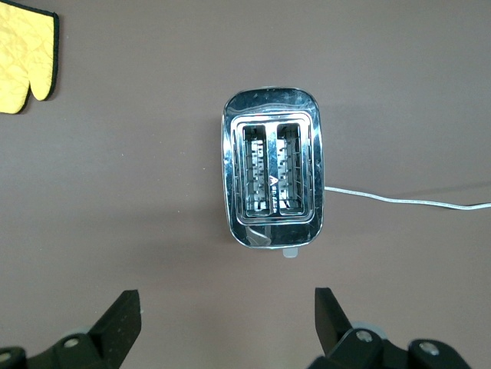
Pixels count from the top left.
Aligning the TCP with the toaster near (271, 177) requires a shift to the right.
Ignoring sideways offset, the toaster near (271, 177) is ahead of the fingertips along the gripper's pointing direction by 298 mm.
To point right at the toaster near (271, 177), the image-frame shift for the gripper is up.
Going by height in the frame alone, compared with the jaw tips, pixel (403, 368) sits lower.
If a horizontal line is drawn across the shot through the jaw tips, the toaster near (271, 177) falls above it.
